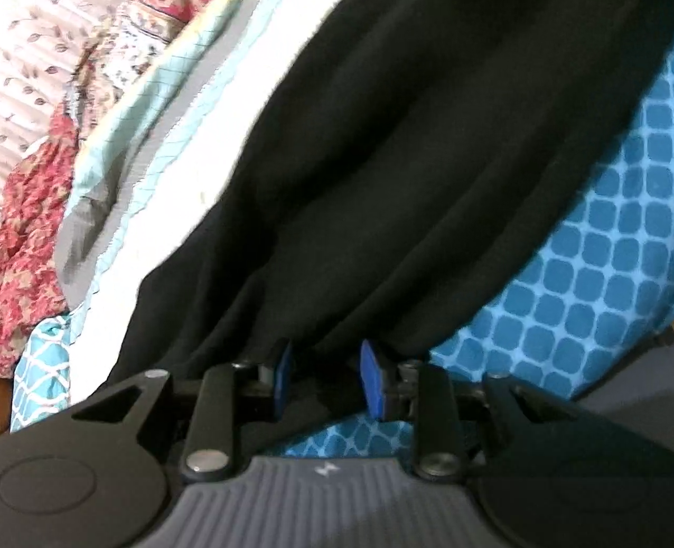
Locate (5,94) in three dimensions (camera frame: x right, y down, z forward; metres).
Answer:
(-1.232, -0.650, 0.949)

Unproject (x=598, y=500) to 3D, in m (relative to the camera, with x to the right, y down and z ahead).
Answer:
(0.040, 0.035, 0.043)

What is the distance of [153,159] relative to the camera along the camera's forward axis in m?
0.604

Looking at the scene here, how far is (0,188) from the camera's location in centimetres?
117.3

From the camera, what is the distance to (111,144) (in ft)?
2.212

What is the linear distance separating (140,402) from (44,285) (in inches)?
41.79

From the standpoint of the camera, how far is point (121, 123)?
25.44 inches

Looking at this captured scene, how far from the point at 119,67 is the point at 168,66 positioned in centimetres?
15.7

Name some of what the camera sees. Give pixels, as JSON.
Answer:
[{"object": "black pants", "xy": [439, 127]}]

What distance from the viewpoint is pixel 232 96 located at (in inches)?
16.89

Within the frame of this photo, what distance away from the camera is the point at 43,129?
111.8 centimetres

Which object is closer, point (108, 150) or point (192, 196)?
point (192, 196)

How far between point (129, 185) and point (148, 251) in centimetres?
31.3

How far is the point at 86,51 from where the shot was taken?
0.772 metres

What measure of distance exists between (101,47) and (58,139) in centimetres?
31.2

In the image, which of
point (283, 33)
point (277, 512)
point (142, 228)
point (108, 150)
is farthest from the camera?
point (108, 150)

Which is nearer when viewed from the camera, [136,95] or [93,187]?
[136,95]

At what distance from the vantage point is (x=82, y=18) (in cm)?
90.5
